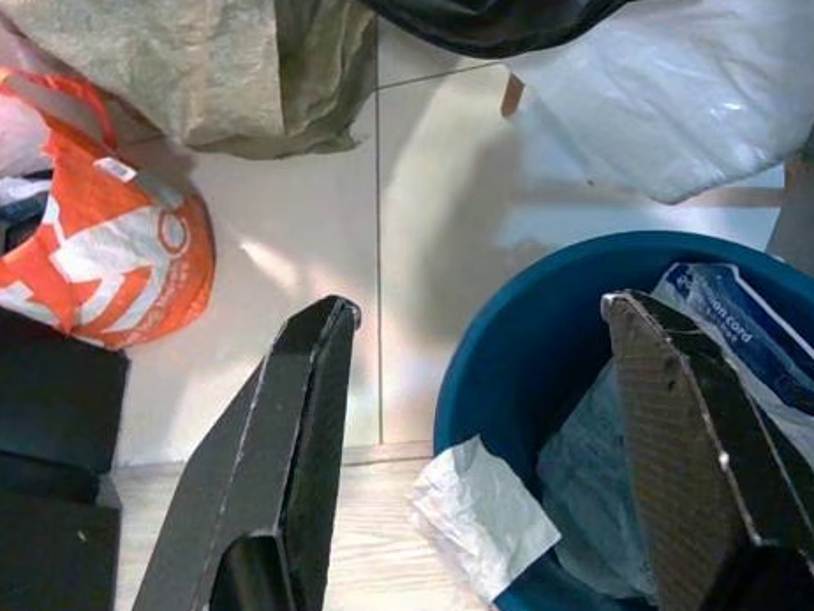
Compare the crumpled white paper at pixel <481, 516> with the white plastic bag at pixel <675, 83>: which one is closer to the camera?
The nearer one is the crumpled white paper.

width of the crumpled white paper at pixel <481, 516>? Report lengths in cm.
My estimate is 9.8 cm.

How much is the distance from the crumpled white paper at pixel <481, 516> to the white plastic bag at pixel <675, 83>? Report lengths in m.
Around 0.366 m, point to point.

